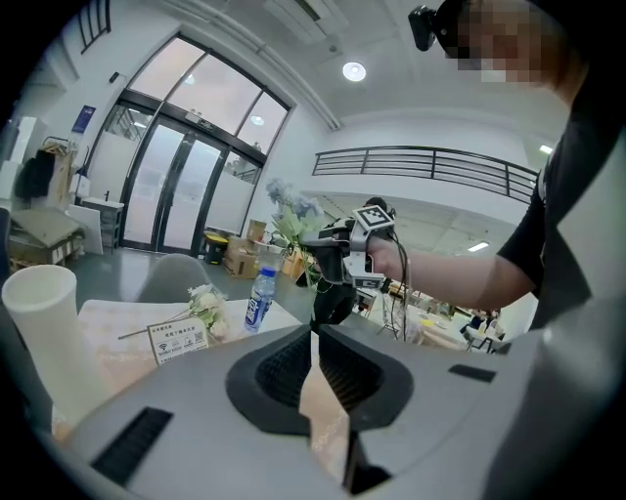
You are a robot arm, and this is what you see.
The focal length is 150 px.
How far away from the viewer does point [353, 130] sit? 351 centimeters.
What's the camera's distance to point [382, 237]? 28 centimeters.
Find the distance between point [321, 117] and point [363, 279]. 549 centimeters.
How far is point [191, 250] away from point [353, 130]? 524 centimeters.
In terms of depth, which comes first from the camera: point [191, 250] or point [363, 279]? Point [363, 279].
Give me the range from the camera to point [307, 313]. 228 centimeters.
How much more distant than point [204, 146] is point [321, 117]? 149 centimeters.
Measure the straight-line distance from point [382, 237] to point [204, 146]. 371 centimeters.
